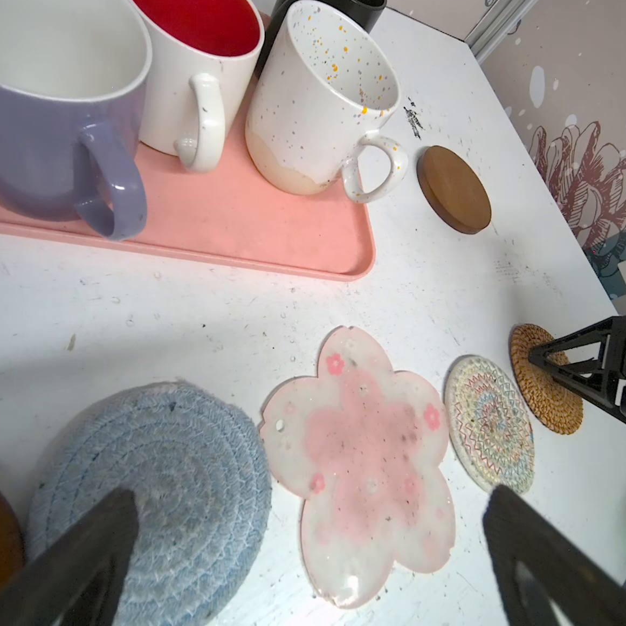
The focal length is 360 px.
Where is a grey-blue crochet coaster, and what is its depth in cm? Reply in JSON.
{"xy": [173, 455], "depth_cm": 18.3}
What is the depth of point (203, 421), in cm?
19.6
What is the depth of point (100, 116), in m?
0.149
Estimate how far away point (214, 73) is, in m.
0.202
